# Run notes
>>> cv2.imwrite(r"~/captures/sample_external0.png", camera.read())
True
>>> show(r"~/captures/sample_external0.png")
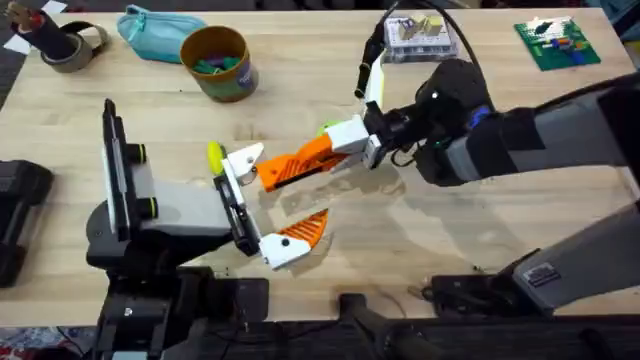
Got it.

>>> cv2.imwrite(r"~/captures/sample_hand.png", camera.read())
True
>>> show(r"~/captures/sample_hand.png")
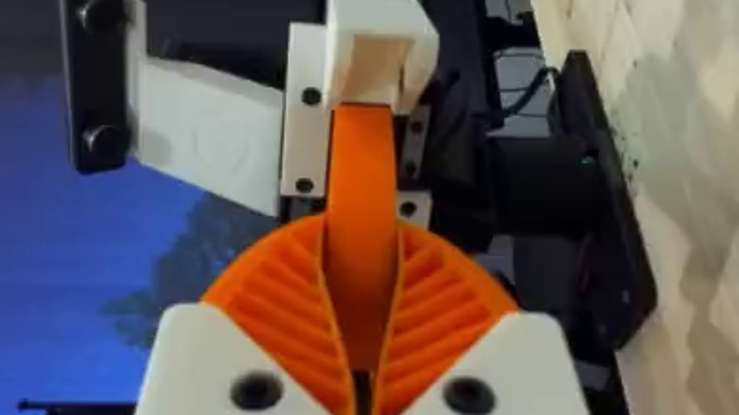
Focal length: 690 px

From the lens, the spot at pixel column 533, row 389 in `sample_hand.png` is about 11 cm away.
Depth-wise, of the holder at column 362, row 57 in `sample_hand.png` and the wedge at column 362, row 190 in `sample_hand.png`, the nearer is the wedge.
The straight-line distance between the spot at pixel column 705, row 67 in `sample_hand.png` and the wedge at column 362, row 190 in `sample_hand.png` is 24 cm.
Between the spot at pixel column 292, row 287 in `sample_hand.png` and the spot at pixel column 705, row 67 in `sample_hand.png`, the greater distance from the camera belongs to the spot at pixel column 705, row 67 in `sample_hand.png`.
